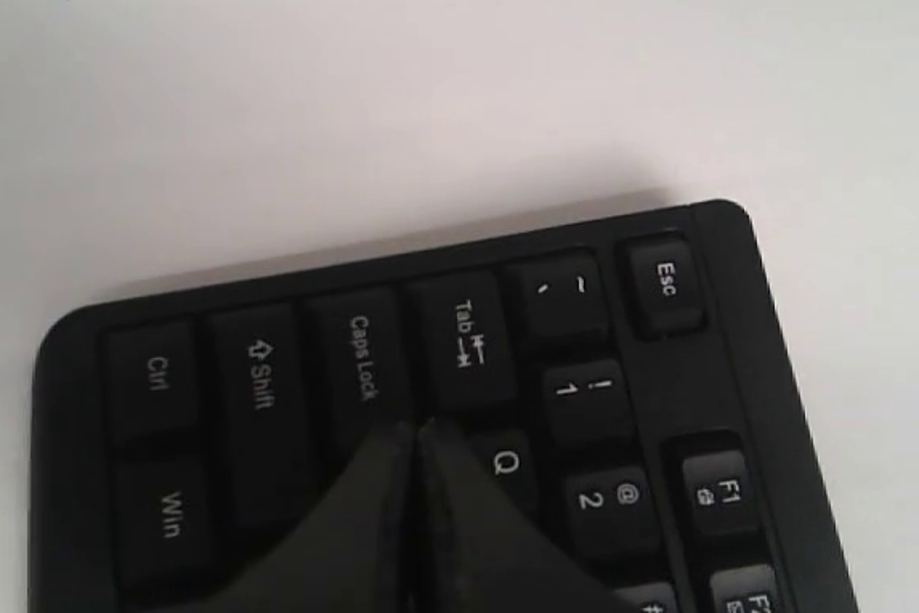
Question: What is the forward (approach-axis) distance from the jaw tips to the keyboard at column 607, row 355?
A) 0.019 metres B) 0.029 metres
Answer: B

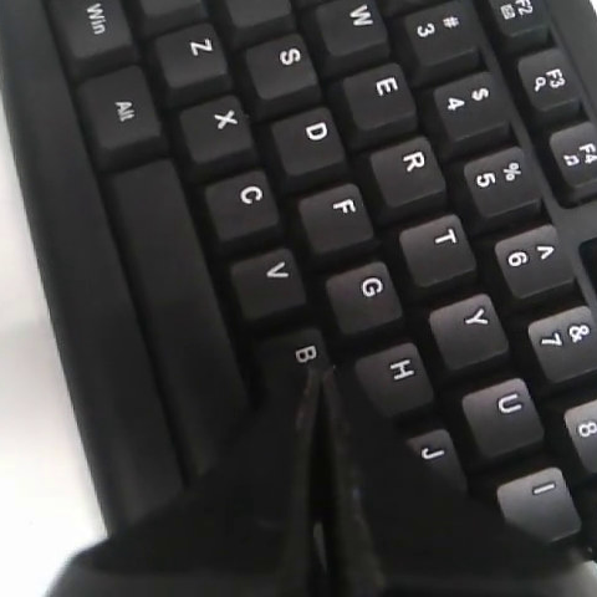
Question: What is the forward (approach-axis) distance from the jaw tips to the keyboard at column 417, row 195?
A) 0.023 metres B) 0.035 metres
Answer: B

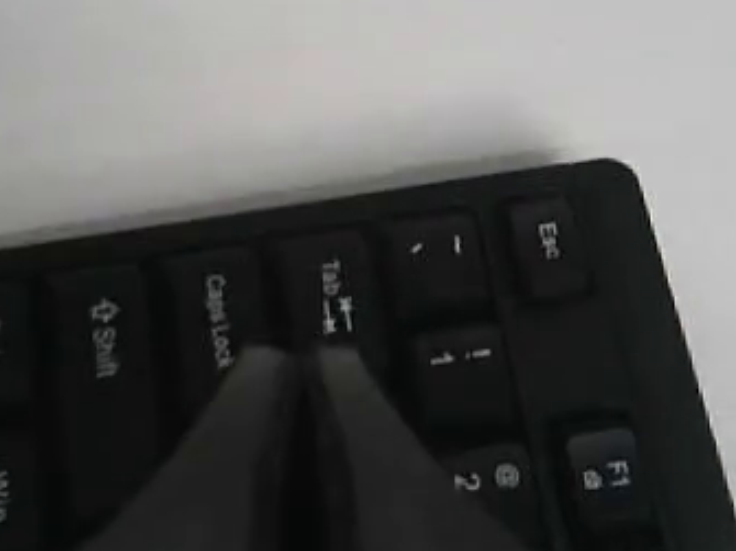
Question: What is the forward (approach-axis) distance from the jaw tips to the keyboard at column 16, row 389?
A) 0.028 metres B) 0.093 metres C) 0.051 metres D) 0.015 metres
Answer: C

